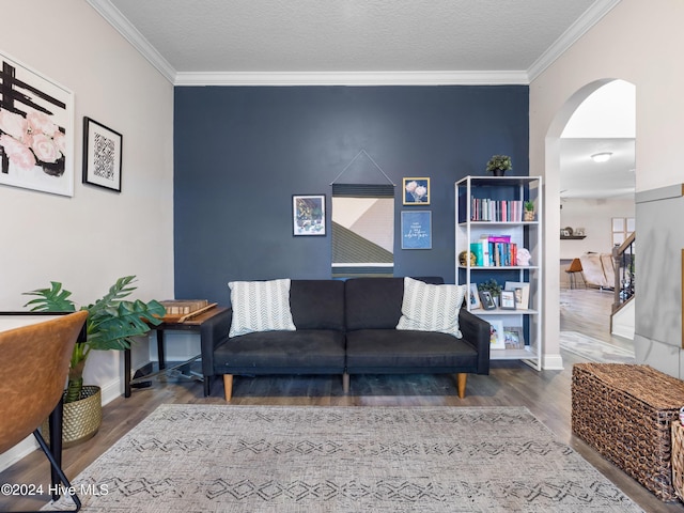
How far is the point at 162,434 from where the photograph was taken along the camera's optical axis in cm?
210

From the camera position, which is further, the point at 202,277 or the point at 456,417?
the point at 202,277

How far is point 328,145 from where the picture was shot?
352 centimetres

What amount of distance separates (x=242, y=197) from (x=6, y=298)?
2.02 metres

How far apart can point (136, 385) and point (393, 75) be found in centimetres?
360

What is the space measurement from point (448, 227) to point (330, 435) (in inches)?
89.2

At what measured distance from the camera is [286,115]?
11.5 feet

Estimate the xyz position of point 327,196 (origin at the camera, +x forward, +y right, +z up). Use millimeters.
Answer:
(3508, -143, 600)

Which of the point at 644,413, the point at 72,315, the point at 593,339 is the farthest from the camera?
the point at 593,339

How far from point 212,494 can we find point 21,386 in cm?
90

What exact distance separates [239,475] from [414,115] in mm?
3276

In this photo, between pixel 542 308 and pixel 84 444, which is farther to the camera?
pixel 542 308

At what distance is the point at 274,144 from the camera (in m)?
3.52

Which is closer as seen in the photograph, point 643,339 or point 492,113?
point 643,339

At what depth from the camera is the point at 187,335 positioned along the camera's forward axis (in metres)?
3.45

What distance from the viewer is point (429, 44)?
297 centimetres

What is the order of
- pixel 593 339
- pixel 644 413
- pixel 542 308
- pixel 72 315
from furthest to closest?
pixel 593 339, pixel 542 308, pixel 644 413, pixel 72 315

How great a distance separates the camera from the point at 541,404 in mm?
2539

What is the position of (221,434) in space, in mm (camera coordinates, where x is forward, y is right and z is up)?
(2109, -718, -1063)

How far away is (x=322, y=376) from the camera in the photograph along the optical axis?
10.2 ft

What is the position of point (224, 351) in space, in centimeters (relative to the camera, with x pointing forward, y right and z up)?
(256, -85, -68)

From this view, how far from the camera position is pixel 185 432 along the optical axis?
83.8 inches

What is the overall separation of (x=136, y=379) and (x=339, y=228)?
2139 millimetres
